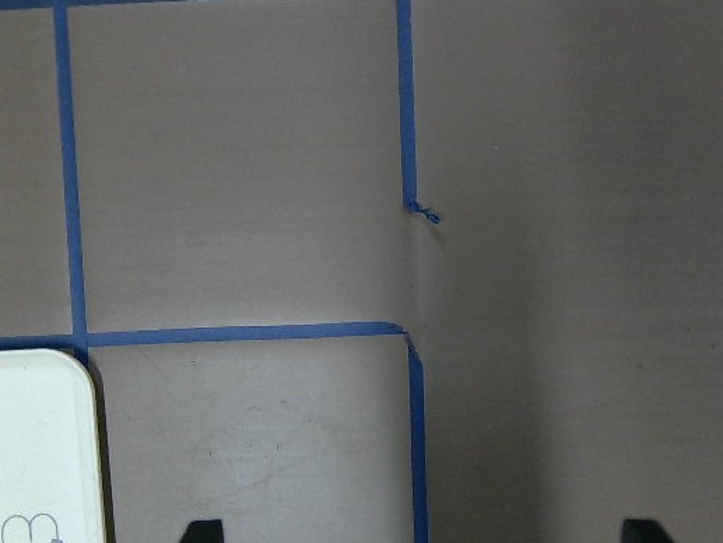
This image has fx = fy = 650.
As far as I can tell, the spot at pixel (635, 55) is 45.2 cm from the camera.
The distance from the camera to the spot at pixel (698, 143) is 45.1 cm.
In camera coordinates, the spot at pixel (91, 171) has a depth of 46.7 cm.
The estimated depth of the spot at pixel (624, 258) from the camera is 45.4 cm.
From the lens, the spot at pixel (104, 49) is about 46.5 cm away.
Seen from the camera, the spot at pixel (327, 449) lies at a depth of 46.4 cm.
The camera is separated from the spot at pixel (238, 444) by 46.6 cm.
